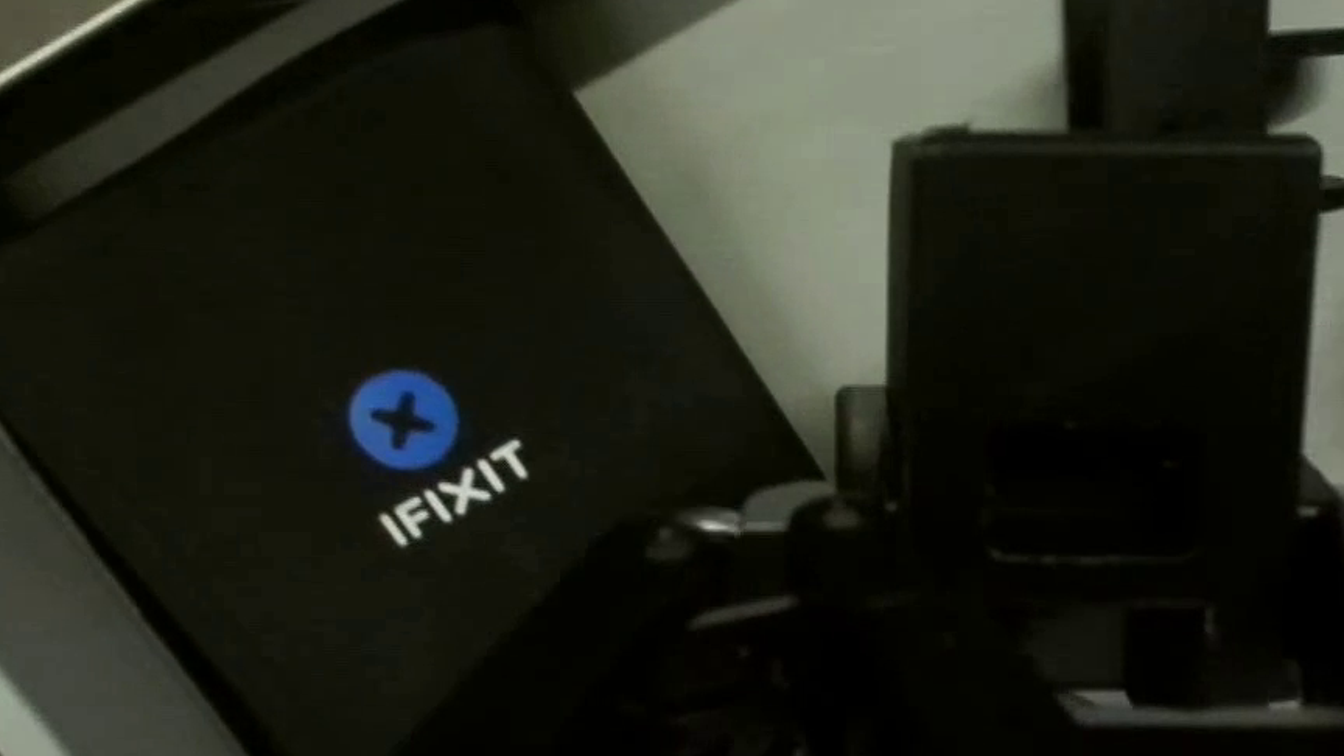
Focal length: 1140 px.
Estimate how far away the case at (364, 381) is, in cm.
23.4
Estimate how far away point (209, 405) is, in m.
0.23
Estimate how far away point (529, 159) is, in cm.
22.3
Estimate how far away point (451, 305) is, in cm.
22.6
